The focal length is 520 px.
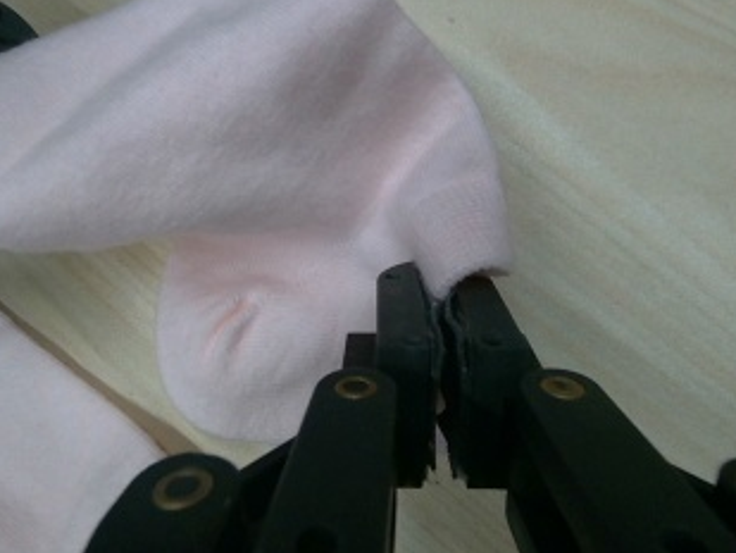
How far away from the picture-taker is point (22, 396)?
0.405ft

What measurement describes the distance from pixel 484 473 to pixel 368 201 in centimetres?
5.1

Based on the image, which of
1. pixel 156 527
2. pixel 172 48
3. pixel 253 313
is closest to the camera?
pixel 156 527

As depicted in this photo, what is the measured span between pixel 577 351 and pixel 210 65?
3.64 inches

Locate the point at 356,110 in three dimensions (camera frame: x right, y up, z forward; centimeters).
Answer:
(-0.2, 2.8, 8.9)

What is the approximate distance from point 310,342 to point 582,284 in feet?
0.204

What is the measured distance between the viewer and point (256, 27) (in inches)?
3.04

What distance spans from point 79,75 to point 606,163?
106 millimetres

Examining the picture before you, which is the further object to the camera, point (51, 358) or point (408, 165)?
point (51, 358)

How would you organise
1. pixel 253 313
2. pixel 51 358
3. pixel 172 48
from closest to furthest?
pixel 172 48
pixel 253 313
pixel 51 358

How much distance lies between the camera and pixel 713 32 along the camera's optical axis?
0.383 ft

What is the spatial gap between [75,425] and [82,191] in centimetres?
6.2

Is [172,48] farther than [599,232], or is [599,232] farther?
[599,232]

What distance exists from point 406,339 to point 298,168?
0.035 metres

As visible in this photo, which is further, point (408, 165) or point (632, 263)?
point (632, 263)

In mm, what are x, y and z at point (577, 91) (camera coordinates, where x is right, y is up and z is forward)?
(50, 44, 120)

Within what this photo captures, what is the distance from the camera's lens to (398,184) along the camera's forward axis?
0.094 metres

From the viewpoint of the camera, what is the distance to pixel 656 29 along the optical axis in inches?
4.69

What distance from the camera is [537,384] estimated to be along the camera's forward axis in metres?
0.069

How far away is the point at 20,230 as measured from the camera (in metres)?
0.076

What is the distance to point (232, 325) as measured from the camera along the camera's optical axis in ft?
0.337

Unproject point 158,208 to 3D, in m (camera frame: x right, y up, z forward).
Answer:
(-0.032, 0.011, 0.081)

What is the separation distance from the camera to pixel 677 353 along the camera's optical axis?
0.110 metres
